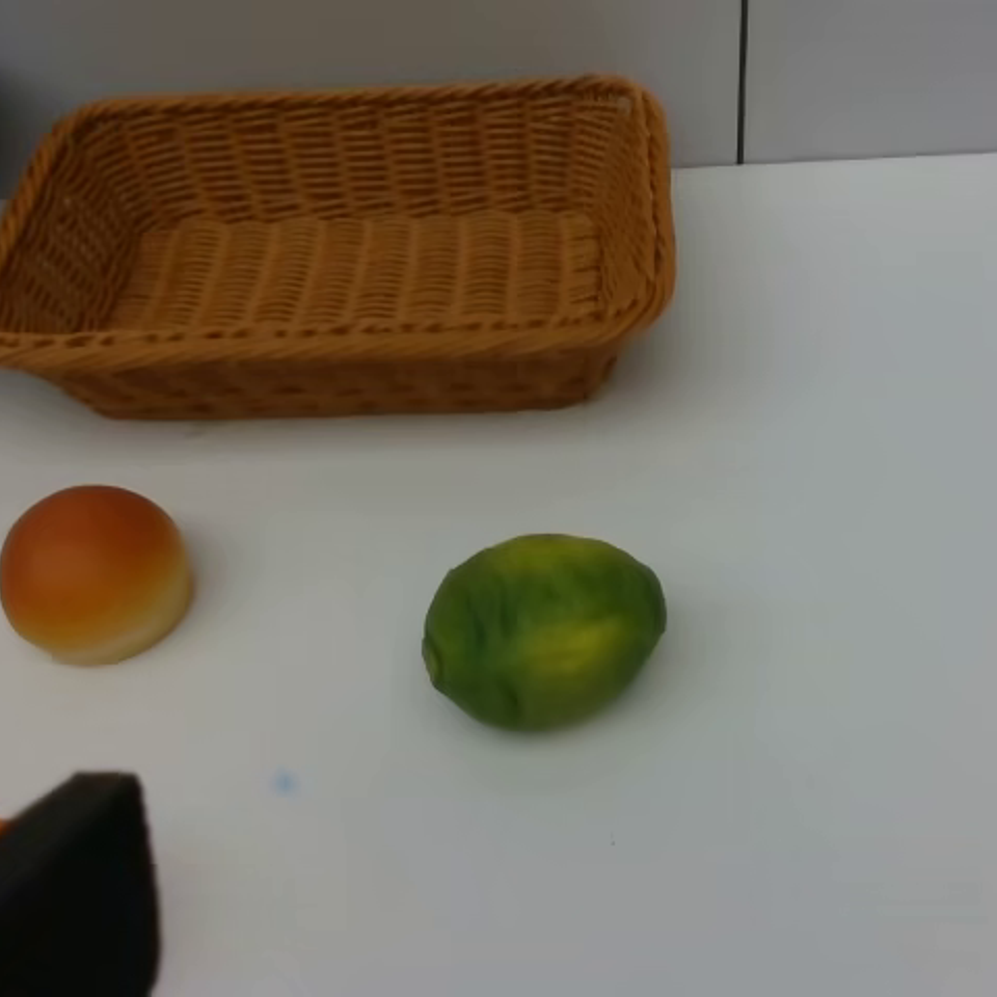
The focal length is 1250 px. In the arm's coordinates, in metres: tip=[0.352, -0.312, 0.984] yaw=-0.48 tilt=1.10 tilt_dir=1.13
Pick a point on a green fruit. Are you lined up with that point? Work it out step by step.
Green fruit: at (541, 632)
Going straight down, the gripper lands: below the image
Offset right in the image ≈ -0.035 m
Offset up in the image ≈ 0.173 m
Image right, in the arm's axes = (cos(yaw), sin(yaw)) = (cos(-0.48), sin(-0.48)) = (0.887, -0.462)
Image up, in the arm's axes = (-sin(yaw), cos(yaw)) = (0.462, 0.887)
Move = offset right × image right + offset up × image up = -0.035 × (0.887, -0.462) + 0.173 × (0.462, 0.887) = (0.049, 0.170) m
Target = tip + move = (0.352, -0.312) + (0.049, 0.170) = (0.401, -0.142) m
Length of the move = √(0.049² + 0.170²) = 0.177 m
Lined up (within 0.02 m)? 0.177 ≥ 0.02, so no
